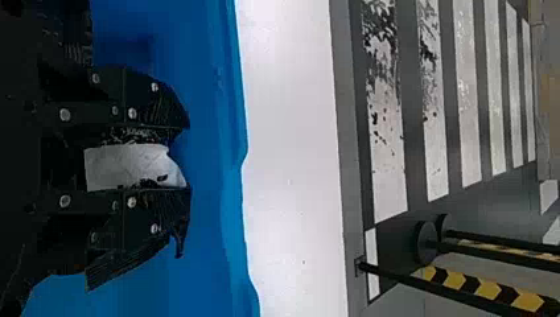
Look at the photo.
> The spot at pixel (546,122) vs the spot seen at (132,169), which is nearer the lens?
the spot seen at (132,169)
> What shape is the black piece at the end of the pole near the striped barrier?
Round, like a disc
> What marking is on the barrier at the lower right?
Yellow and black chevrons
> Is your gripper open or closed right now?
It is partly closed, with a pale object between its jaws.
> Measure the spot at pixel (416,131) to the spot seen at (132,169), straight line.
7.2 feet
